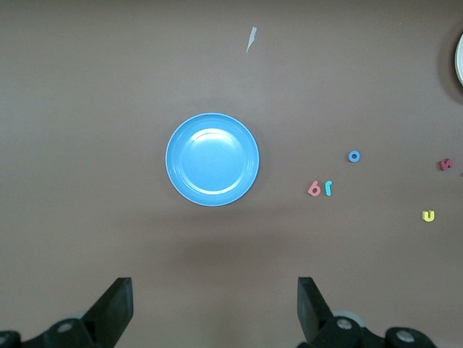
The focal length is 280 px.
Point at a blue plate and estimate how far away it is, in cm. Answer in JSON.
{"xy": [213, 152], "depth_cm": 61.1}
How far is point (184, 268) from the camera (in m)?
0.644
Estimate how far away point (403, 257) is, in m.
0.654
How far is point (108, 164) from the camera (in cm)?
61.4
